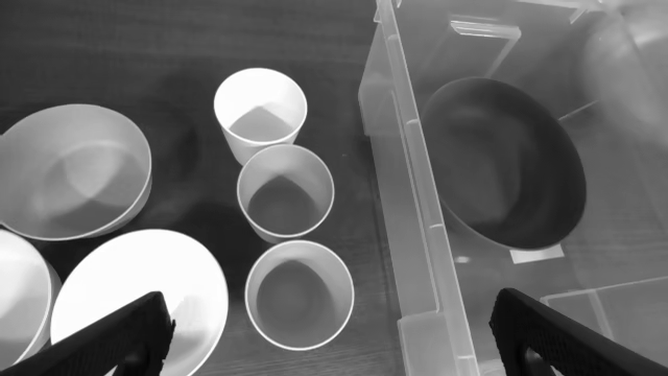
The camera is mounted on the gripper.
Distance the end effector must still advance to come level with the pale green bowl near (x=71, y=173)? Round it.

22 cm

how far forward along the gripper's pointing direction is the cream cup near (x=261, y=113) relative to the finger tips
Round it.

28 cm

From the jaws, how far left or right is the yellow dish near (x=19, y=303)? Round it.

Left by 25 cm

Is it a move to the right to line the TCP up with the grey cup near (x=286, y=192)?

No

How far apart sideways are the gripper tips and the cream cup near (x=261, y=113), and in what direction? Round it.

Left by 8 cm

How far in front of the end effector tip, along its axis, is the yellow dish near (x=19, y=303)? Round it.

13 cm

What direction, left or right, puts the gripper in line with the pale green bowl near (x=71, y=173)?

Left

